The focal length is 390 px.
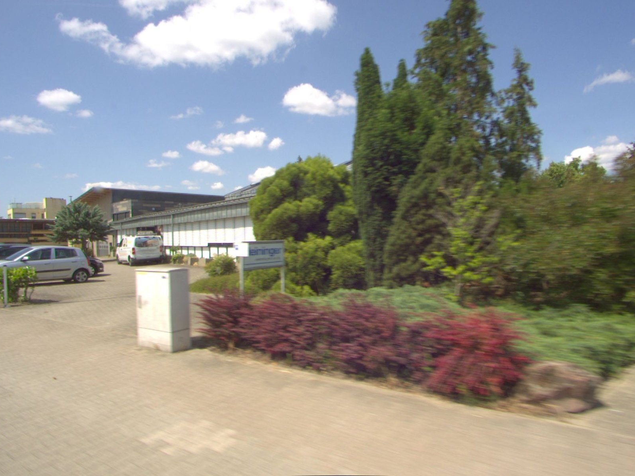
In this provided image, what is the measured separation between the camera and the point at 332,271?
11358 mm

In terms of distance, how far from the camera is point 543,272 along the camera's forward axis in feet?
18.1

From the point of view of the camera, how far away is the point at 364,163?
7.87 metres

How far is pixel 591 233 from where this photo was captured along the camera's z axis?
5459 millimetres

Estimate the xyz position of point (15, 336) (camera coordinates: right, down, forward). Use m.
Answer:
(-5.00, 1.57, 6.72)

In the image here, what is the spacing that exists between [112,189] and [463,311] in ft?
200

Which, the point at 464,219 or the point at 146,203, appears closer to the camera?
the point at 464,219

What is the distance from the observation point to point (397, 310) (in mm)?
5480

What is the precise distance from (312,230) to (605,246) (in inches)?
302

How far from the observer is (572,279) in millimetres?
5767

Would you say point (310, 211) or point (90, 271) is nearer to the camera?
point (310, 211)

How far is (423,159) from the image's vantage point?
23.9 ft

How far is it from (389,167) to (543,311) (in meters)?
4.63

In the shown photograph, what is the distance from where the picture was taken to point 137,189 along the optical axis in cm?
5913

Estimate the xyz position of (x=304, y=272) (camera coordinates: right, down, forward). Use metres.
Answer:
(-0.29, 0.80, 9.38)

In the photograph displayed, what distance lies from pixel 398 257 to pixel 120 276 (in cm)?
1536

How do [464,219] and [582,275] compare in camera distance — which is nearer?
[582,275]

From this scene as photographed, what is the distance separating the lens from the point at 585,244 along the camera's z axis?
215 inches

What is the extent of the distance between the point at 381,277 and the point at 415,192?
2134 millimetres

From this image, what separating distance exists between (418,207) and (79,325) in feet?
22.0

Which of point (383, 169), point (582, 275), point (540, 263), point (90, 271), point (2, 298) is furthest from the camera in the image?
point (90, 271)

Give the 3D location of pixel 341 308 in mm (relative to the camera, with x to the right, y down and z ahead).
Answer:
(344, 964, 5514)

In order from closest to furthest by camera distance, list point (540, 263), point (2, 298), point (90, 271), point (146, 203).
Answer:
1. point (540, 263)
2. point (2, 298)
3. point (90, 271)
4. point (146, 203)
